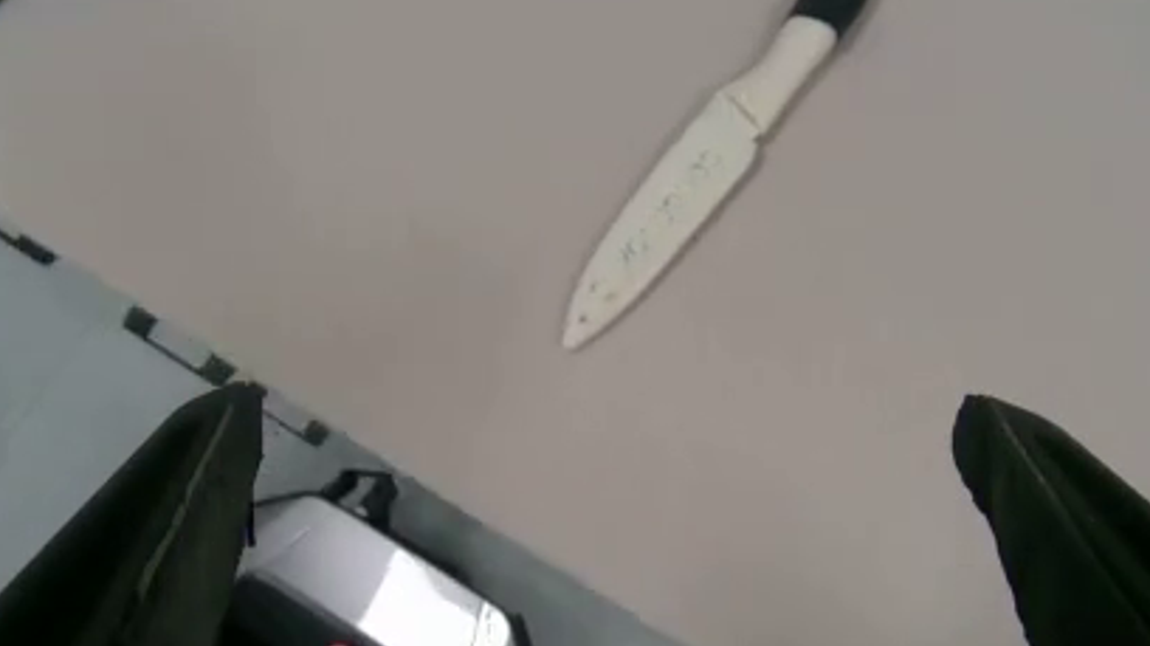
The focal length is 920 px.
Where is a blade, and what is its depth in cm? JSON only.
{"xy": [703, 165], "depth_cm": 35.3}
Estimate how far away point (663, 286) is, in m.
0.349
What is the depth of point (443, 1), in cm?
38.6
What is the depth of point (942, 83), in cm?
36.7
